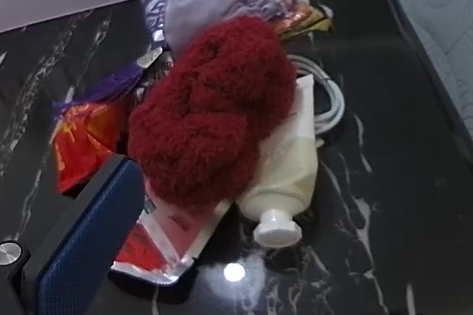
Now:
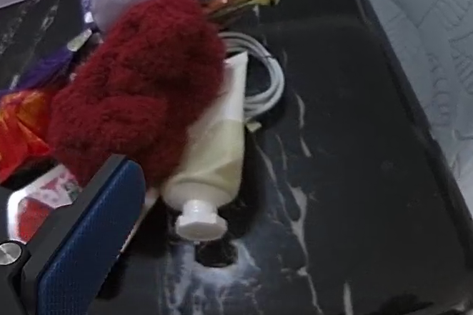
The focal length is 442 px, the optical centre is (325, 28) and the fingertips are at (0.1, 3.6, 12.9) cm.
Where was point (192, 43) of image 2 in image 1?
[271, 66]
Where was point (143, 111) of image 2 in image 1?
[228, 127]
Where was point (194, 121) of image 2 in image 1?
[266, 138]
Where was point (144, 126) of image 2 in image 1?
[230, 141]
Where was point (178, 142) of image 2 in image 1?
[254, 157]
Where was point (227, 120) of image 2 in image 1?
[300, 137]
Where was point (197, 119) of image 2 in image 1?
[269, 136]
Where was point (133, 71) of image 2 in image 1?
[216, 91]
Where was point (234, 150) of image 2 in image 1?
[309, 165]
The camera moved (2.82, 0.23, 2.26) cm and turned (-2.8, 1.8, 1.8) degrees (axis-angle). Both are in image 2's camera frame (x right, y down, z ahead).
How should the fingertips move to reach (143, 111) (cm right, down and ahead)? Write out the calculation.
Match in image 1: (228, 127)
Lens distortion: too large to triangulate
Estimated depth ~ 17.7 cm
Right of the camera ~ -7.9 cm
Down from the camera ~ 3.6 cm
Offset = (right, down, depth) - fingertips = (-7.9, 3.6, 17.7) - (0.1, 3.6, 12.9) = (-8.0, 0.0, 4.8) cm
Between the fingers? no
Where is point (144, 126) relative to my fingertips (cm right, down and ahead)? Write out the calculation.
Match in image 1: (230, 141)
Lens distortion: too large to triangulate
Estimated depth ~ 17.1 cm
Right of the camera ~ -7.6 cm
Down from the camera ~ 4.1 cm
Offset = (right, down, depth) - fingertips = (-7.6, 4.1, 17.1) - (0.1, 3.6, 12.9) = (-7.7, 0.5, 4.2) cm
Between the fingers? no
